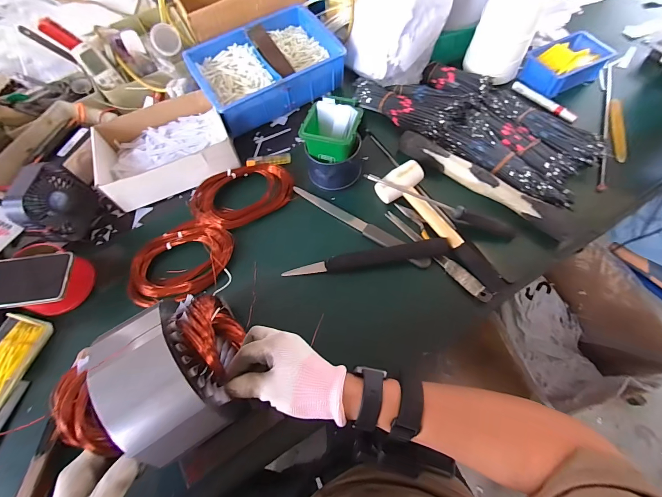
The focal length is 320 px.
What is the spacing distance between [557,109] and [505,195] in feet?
0.900

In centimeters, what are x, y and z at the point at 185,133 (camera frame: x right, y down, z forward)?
(-29.9, -23.7, 65.4)

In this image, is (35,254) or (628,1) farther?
(628,1)

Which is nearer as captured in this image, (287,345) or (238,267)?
(287,345)

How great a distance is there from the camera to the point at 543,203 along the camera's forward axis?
514mm

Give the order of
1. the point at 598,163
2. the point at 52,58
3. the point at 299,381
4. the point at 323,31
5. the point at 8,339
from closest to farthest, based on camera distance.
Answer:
the point at 299,381
the point at 8,339
the point at 598,163
the point at 323,31
the point at 52,58

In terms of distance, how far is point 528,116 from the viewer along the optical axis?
60.0 cm

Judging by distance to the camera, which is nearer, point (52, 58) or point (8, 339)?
point (8, 339)

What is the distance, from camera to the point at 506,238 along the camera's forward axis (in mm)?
525

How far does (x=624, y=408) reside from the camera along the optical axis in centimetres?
106.1

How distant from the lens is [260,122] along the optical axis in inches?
26.80

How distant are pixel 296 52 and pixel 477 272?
60.4 cm

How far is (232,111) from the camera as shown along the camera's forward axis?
0.621 metres

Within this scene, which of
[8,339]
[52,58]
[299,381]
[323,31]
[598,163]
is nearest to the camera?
[299,381]

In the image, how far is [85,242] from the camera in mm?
581

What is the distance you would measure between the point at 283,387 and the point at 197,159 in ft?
1.466

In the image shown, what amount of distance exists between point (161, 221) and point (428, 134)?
21.33 inches

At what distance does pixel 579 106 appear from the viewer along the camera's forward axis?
0.699 m

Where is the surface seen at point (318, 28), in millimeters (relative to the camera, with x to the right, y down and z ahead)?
(-27, -490, 706)

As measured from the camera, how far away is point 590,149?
1.840ft

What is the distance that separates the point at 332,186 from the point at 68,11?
0.890 meters

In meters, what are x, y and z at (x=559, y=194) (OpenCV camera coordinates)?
(0.383, -0.090, 0.534)

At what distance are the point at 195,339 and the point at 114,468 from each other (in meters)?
0.141
